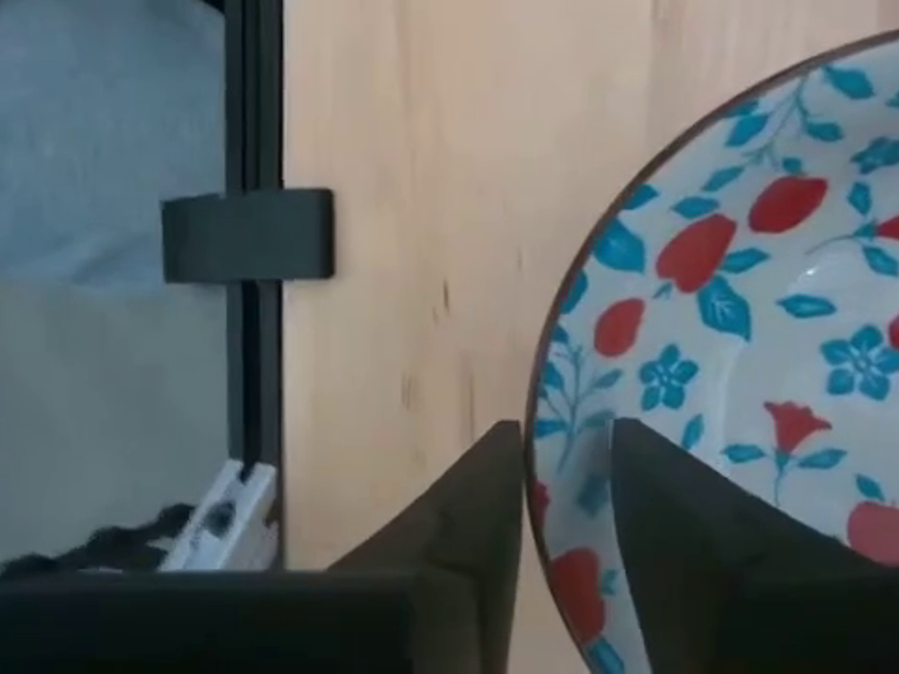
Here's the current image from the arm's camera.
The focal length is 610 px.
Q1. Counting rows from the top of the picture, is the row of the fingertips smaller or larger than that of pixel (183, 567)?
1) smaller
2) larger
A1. 1

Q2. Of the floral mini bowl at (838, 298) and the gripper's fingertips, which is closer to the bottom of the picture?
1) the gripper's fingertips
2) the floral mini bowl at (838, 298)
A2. 1

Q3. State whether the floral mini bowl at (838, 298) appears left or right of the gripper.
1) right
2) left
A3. 1

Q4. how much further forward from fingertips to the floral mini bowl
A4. 0.6 inches

